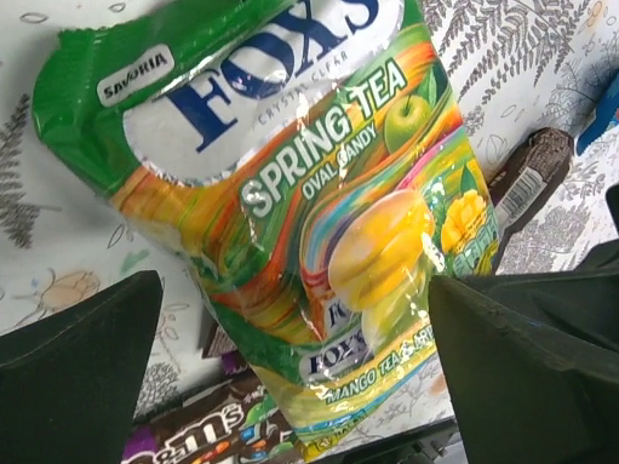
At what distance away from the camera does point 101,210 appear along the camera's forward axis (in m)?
0.156

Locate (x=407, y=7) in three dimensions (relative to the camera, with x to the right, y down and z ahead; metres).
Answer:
(0.029, -0.066, 0.140)

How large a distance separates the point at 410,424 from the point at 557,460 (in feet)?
1.370

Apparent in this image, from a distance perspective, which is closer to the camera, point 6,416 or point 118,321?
point 6,416

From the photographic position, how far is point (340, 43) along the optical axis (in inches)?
5.11

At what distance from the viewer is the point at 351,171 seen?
0.141 metres

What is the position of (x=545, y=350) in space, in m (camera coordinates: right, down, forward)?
(0.043, 0.022, 0.088)

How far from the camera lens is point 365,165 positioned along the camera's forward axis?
0.470ft

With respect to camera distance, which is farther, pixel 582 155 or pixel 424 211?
pixel 582 155

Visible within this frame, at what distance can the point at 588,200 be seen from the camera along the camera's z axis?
42.4cm

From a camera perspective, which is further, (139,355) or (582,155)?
(582,155)

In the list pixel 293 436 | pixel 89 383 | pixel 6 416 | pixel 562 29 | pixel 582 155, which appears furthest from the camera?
pixel 582 155

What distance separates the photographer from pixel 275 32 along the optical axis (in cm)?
12.4

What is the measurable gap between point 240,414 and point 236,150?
156 mm

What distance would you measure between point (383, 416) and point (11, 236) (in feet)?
1.134

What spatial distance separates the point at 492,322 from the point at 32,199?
0.133 m

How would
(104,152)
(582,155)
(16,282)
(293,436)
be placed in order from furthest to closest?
(582,155)
(293,436)
(16,282)
(104,152)

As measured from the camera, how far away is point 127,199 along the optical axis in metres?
0.124

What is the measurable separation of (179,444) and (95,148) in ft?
0.500

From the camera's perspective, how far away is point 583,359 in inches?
3.28

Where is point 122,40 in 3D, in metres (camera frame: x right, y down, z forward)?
(-0.050, -0.051, 0.124)

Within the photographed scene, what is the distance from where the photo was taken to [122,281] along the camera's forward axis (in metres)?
0.132

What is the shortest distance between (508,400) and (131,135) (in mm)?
106
